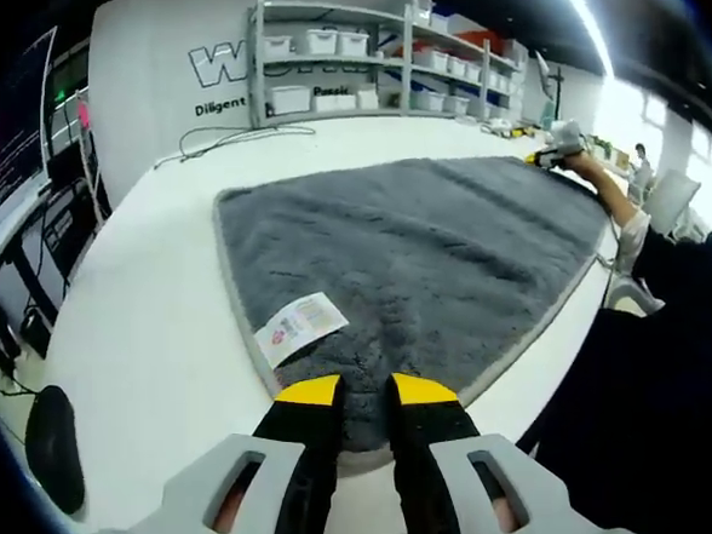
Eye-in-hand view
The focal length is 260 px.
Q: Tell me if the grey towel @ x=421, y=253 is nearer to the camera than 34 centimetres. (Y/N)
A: Y
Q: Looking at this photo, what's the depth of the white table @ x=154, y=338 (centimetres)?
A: 13.5 centimetres
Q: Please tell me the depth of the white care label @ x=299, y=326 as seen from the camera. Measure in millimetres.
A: 136 millimetres
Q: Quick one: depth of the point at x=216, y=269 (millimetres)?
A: 195 millimetres
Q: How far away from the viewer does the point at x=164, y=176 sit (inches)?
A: 19.0 inches
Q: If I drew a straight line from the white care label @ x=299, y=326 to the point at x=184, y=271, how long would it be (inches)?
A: 5.4 inches
